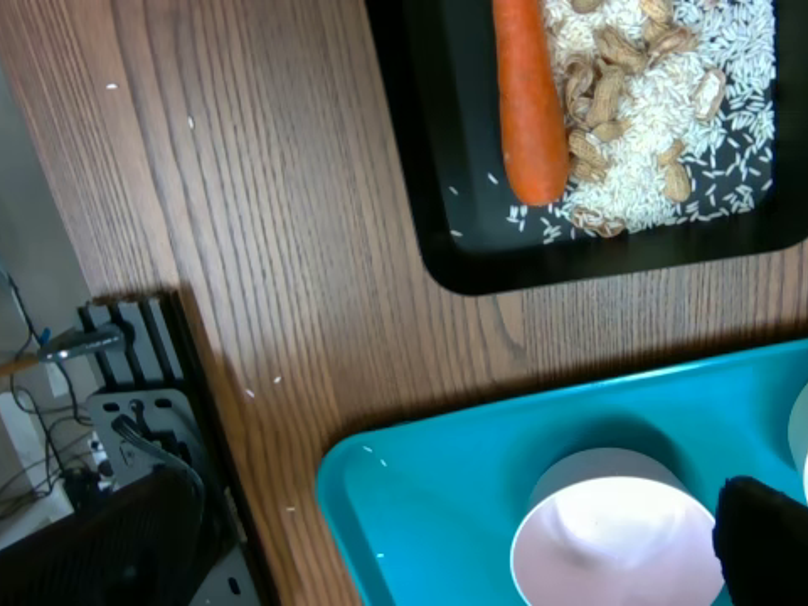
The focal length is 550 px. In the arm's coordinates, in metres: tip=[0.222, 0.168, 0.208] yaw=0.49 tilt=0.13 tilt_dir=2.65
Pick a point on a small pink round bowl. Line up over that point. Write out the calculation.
Small pink round bowl: pixel (611, 544)
Going straight down, the gripper lands at: (486, 232)
Offset right in the picture ≈ 0.083 m
Offset up in the picture ≈ -0.191 m
Picture right, in the arm's axes = (cos(yaw), sin(yaw)) = (cos(0.49), sin(0.49)) = (0.882, 0.471)
Picture up, in the arm's axes = (-sin(yaw), cos(yaw)) = (-0.471, 0.882)
Move = offset right × picture right + offset up × picture up = 0.083 × (0.882, 0.471) + (-0.191) × (-0.471, 0.882) = (0.163, -0.129) m
Target = tip + move = (0.222, 0.168) + (0.163, -0.129) = (0.385, 0.039) m
Length of the move = √(0.163² + (-0.129)²) = 0.208 m
Already lined up (within 0.02 m)? 0.208 ≥ 0.02, so no
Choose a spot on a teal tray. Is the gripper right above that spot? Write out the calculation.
Teal tray: pixel (428, 480)
Going straight down, the gripper lands at: (486, 232)
Offset right in the picture ≈ -0.033 m
Offset up in the picture ≈ -0.165 m
Picture right, in the arm's axes = (cos(yaw), sin(yaw)) = (cos(0.49), sin(0.49)) = (0.882, 0.471)
Picture up, in the arm's axes = (-sin(yaw), cos(yaw)) = (-0.471, 0.882)
Move = offset right × picture right + offset up × picture up = -0.033 × (0.882, 0.471) + (-0.165) × (-0.471, 0.882) = (0.049, -0.161) m
Target = tip + move = (0.222, 0.168) + (0.049, -0.161) = (0.271, 0.007) m
Length of the move = √(0.049² + (-0.161)²) = 0.168 m
Lined up (within 0.02 m)? 0.168 ≥ 0.02, so no
